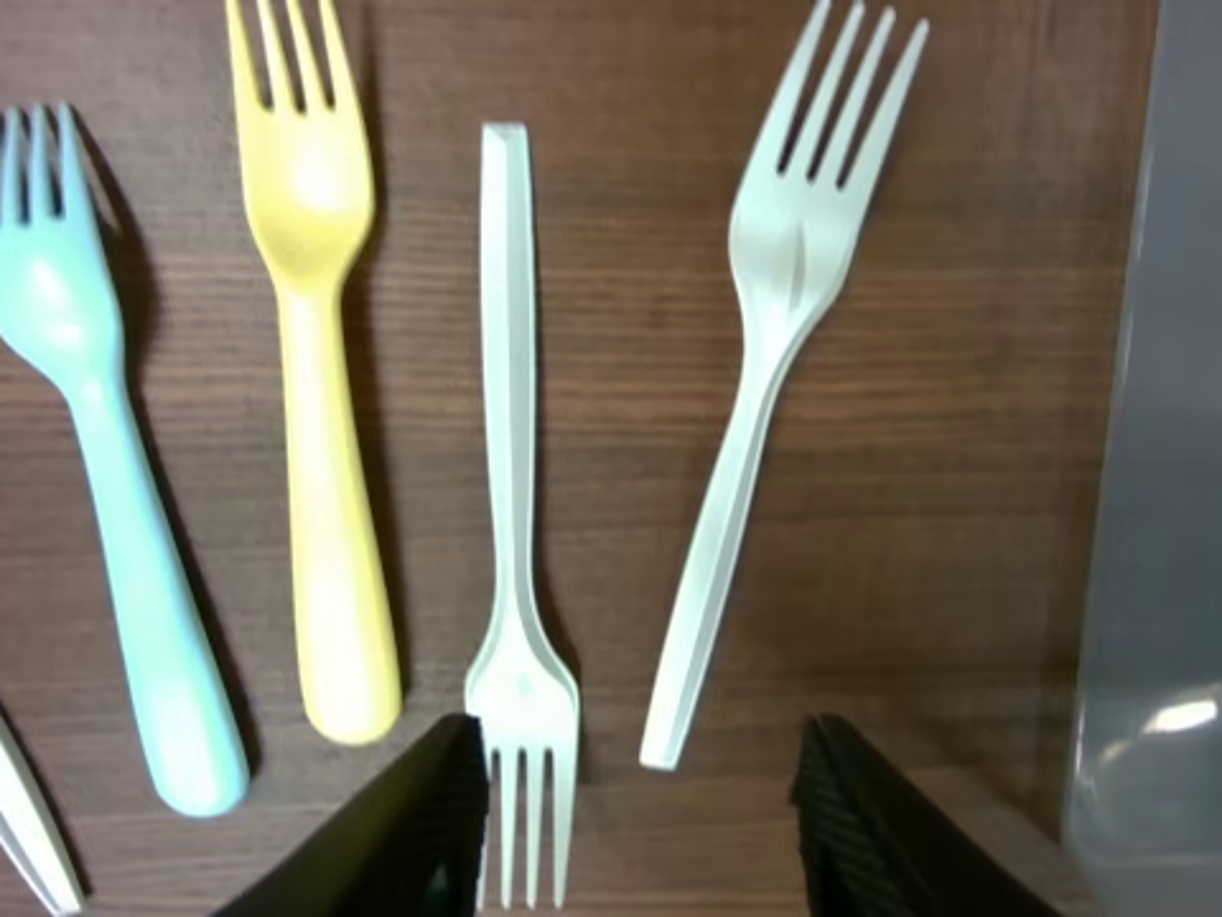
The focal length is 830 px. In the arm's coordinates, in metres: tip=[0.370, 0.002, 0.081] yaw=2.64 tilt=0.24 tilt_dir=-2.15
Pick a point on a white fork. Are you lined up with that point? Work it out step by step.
White fork: pixel (523, 696)
Going straight down, the gripper lands at: (637, 520)
Offset right in the image ≈ -0.026 m
Offset up in the image ≈ -0.042 m
Image right, in the arm's axes = (cos(yaw), sin(yaw)) = (cos(2.64), sin(2.64)) = (-0.877, 0.481)
Image up, in the arm's axes = (-sin(yaw), cos(yaw)) = (-0.481, -0.877)
Move = offset right * image right + offset up * image up = -0.026 * (-0.877, 0.481) + (-0.042) * (-0.481, -0.877) = (0.043, 0.024) m
Goal = tip + move = (0.370, 0.002) + (0.043, 0.024) = (0.413, 0.026) m
Distance to move = sqrt(0.043^2 + 0.024^2) = 0.049 m
Lined up (within 0.02 m)? 0.049 >= 0.02, so no
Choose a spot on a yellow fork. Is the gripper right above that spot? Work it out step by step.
Yellow fork: pixel (306, 161)
Going straight down, the gripper lands at: (637, 520)
Offset right in the image ≈ -0.066 m
Offset up in the image ≈ 0.075 m
Image right, in the arm's axes = (cos(yaw), sin(yaw)) = (cos(2.64), sin(2.64)) = (-0.877, 0.481)
Image up, in the arm's axes = (-sin(yaw), cos(yaw)) = (-0.481, -0.877)
Move = offset right * image right + offset up * image up = -0.066 * (-0.877, 0.481) + 0.075 * (-0.481, -0.877) = (0.022, -0.098) m
Goal = tip + move = (0.370, 0.002) + (0.022, -0.098) = (0.392, -0.096) m
Distance to move = sqrt(0.022^2 + (-0.098)^2) = 0.100 m
Lined up (within 0.02 m)? 0.100 >= 0.02, so no
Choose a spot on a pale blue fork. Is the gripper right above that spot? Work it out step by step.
Pale blue fork: pixel (42, 255)
Going straight down, the gripper lands at: (637, 520)
Offset right in the image ≈ -0.118 m
Offset up in the image ≈ 0.056 m
Image right, in the arm's axes = (cos(yaw), sin(yaw)) = (cos(2.64), sin(2.64)) = (-0.877, 0.481)
Image up, in the arm's axes = (-sin(yaw), cos(yaw)) = (-0.481, -0.877)
Move = offset right * image right + offset up * image up = -0.118 * (-0.877, 0.481) + 0.056 * (-0.481, -0.877) = (0.077, -0.106) m
Goal = tip + move = (0.370, 0.002) + (0.077, -0.106) = (0.447, -0.104) m
Distance to move = sqrt(0.077^2 + (-0.106)^2) = 0.131 m
Lined up (within 0.02 m)? 0.131 >= 0.02, so no
